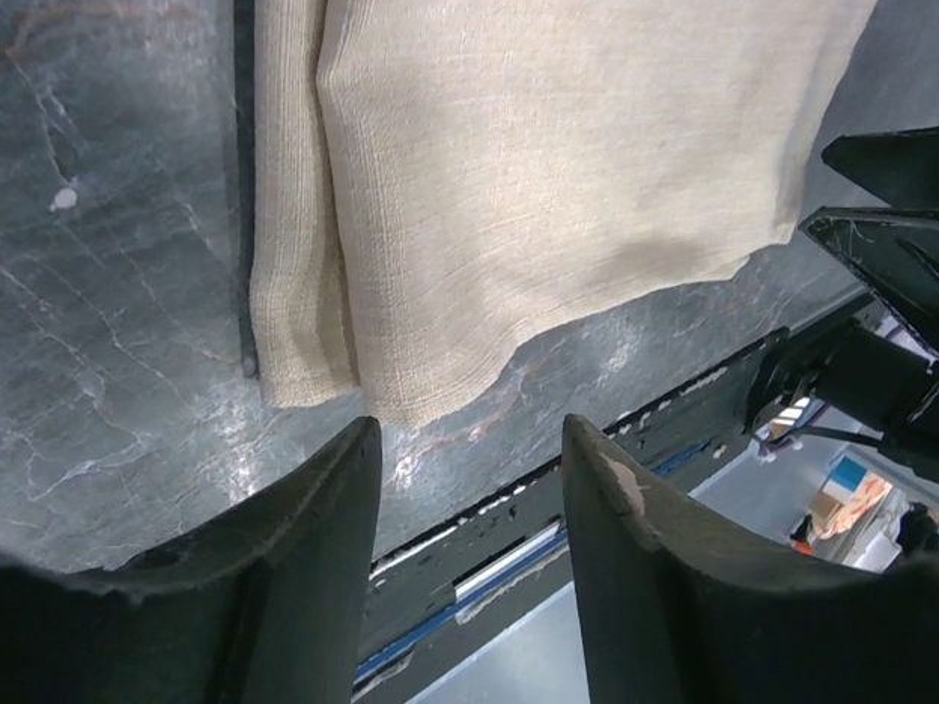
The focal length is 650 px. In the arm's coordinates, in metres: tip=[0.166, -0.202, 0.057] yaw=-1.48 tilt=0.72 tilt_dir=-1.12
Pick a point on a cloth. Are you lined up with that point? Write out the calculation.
Cloth: at (548, 133)
Going straight down, the gripper lands at: (399, 367)
Error right in the image ≈ 0.068 m
Error up in the image ≈ 0.040 m
Image right, in the arm's axes = (cos(yaw), sin(yaw)) = (cos(-1.48), sin(-1.48)) = (0.091, -0.996)
Image up, in the arm's axes = (-sin(yaw), cos(yaw)) = (0.996, 0.091)
Move = error right × image right + error up × image up = 0.068 × (0.091, -0.996) + 0.040 × (0.996, 0.091) = (0.046, -0.064) m
Goal = tip + move = (0.166, -0.202) + (0.046, -0.064) = (0.212, -0.266) m
Distance to move = √(0.046² + (-0.064)²) = 0.079 m
Lined up (within 0.02 m)? 0.079 ≥ 0.02, so no
